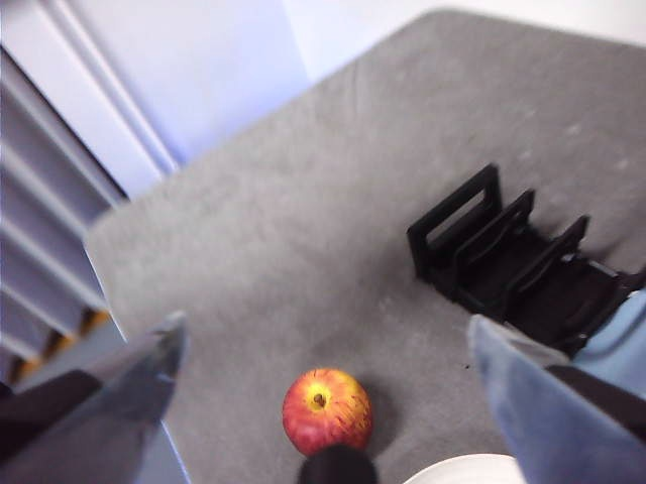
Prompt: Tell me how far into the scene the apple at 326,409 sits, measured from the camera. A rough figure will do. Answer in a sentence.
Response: I'd estimate 0.35 m.

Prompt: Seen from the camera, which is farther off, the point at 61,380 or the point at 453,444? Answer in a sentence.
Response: The point at 453,444 is more distant.

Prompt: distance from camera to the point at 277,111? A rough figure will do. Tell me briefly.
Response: 0.79 m.

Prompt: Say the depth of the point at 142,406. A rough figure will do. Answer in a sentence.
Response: Its depth is about 0.11 m.

